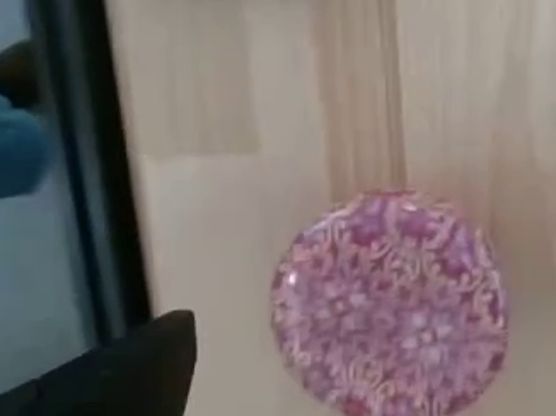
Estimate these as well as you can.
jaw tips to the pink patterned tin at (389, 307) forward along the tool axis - 2.8 cm.
